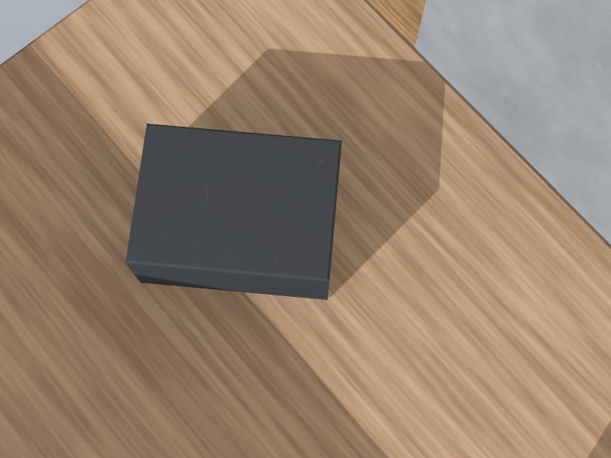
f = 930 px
[request] Does a 10 centimetres opening suffice to grasp the box across its width?
[A] No
[B] Yes
[reply] [B]
